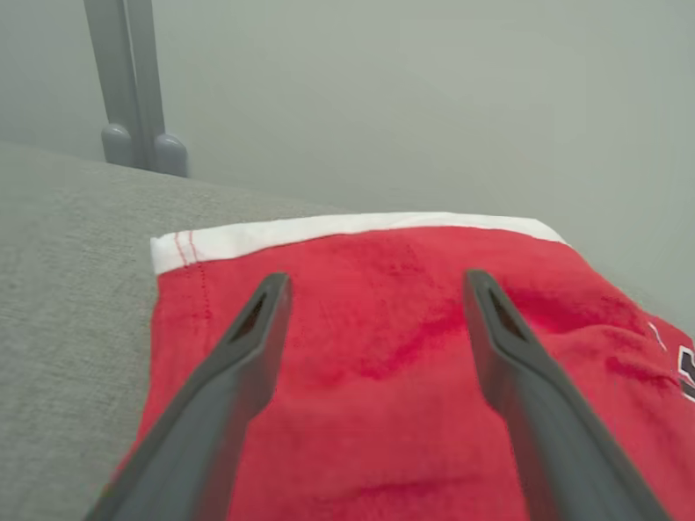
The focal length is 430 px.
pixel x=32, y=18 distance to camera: 0.490 meters
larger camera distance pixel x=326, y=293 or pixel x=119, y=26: pixel x=119, y=26
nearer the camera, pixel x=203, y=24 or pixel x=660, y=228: pixel x=203, y=24
